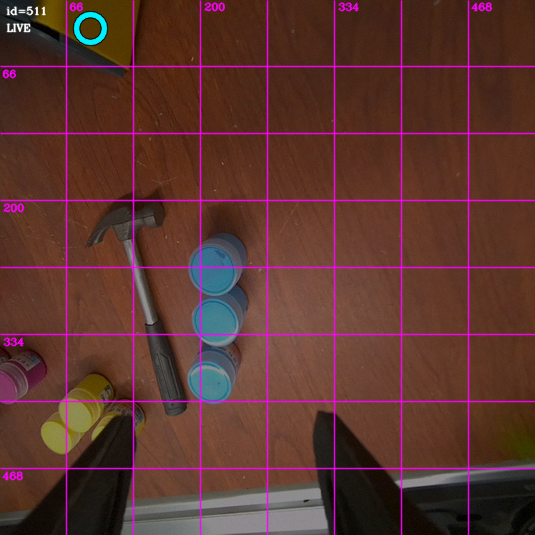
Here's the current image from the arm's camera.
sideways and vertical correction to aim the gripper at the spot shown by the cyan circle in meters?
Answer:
0.070 metres left / 0.119 metres up.
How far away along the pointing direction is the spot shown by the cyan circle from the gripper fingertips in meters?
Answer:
0.123 metres.
